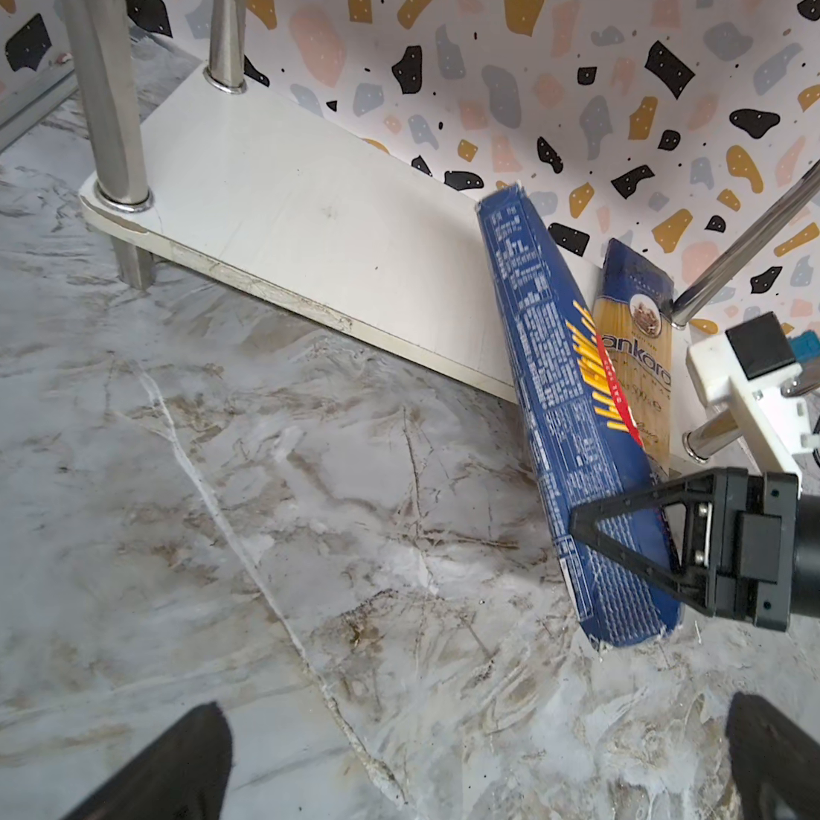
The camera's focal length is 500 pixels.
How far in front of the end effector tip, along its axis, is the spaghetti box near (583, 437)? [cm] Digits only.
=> 19.1
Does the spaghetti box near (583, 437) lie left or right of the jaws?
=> right
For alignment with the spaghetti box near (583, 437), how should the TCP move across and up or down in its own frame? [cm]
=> right: 5.9 and down: 3.4
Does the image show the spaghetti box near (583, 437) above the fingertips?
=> yes
